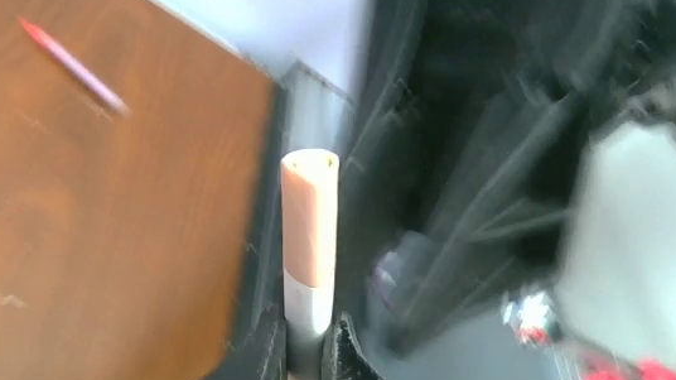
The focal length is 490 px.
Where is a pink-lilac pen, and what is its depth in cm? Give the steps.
Location: (42, 38)
Endpoints: (19, 17), (126, 112)
Apparent size = √((126 - 19)² + (112 - 17)²) = 143 px
Real size ≈ 12.8 cm
Depth = focal length × real size / apparent size = 490 × 12.8 / 143 = 43.9 cm
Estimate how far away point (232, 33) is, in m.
0.70
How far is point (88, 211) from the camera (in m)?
0.40
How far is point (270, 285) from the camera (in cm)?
48.6
